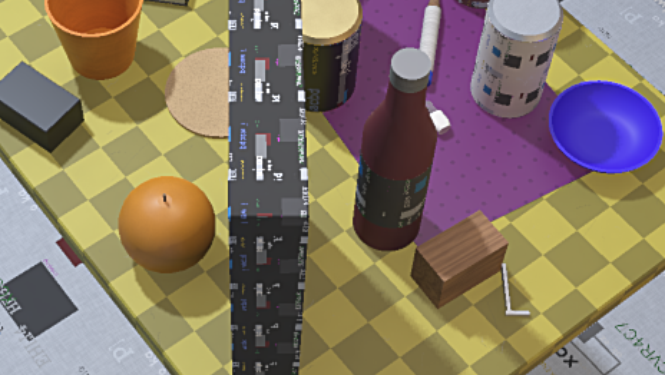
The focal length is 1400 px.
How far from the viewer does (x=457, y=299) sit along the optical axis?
121.1 cm

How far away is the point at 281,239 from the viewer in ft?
3.077

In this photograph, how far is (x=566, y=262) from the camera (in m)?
1.237

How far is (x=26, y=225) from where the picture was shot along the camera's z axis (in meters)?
2.235

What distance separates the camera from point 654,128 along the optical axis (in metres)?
1.294

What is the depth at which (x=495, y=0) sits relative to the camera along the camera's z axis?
1.234 m

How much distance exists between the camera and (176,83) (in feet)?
4.319

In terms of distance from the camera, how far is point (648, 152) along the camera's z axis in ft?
4.205

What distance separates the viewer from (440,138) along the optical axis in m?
1.301
